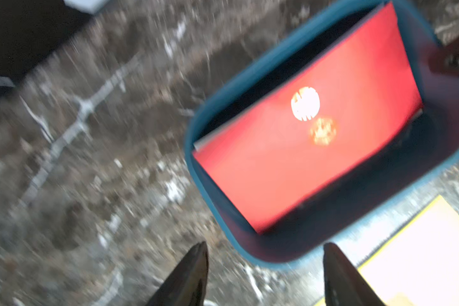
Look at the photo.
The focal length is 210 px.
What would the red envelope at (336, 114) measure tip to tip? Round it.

9 in

